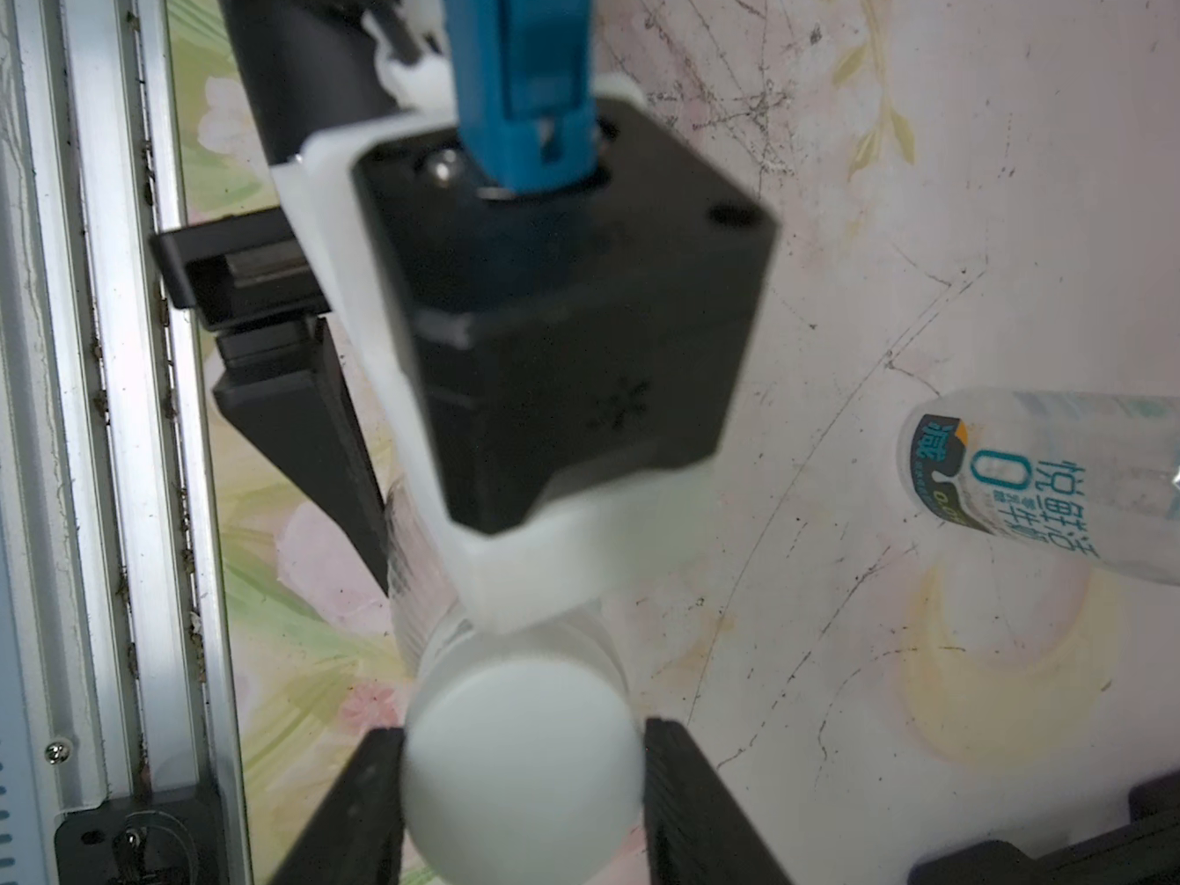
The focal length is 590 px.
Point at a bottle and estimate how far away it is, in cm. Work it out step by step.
Location: (1169, 486)
Endpoints: (1131, 574), (1140, 397)
Apparent span = sqrt((1140 - 1131)**2 + (574 - 397)**2) = 177 px
Actual span ~ 6.8 cm
Depth = focal length * actual span / apparent span = 590 * 6.8 / 177 = 22.7 cm
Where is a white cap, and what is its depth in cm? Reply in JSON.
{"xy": [523, 757], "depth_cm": 9.1}
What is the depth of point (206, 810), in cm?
29.1
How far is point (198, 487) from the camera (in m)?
0.285
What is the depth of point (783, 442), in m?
0.327
